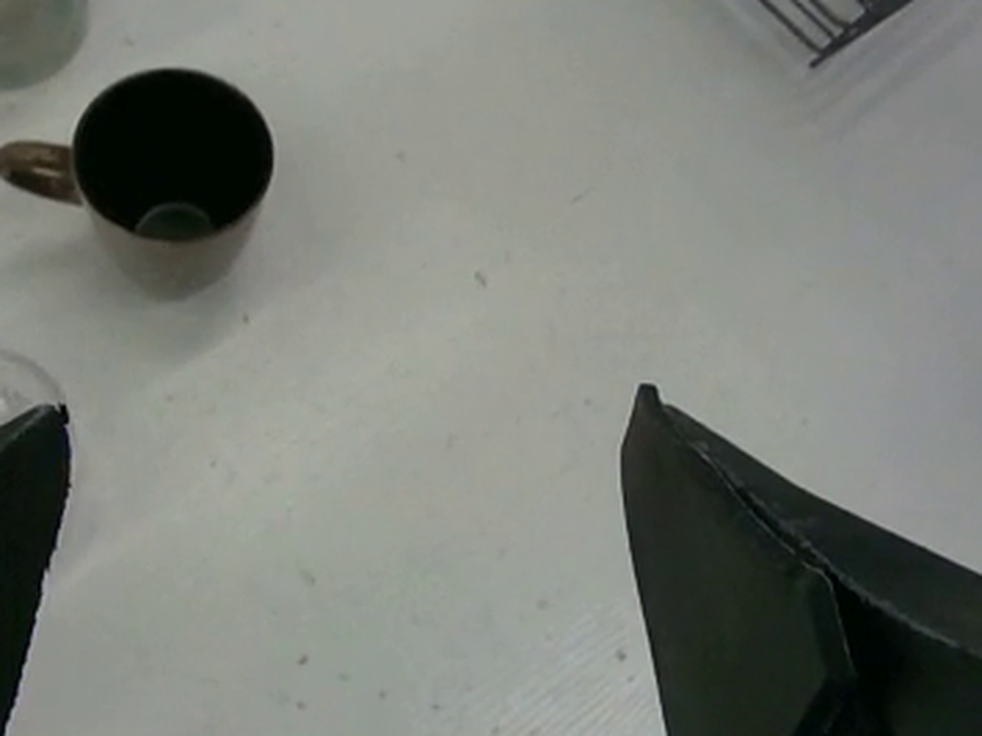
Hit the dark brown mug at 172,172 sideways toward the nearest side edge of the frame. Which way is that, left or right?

left

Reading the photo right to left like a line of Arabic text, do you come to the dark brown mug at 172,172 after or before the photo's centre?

after

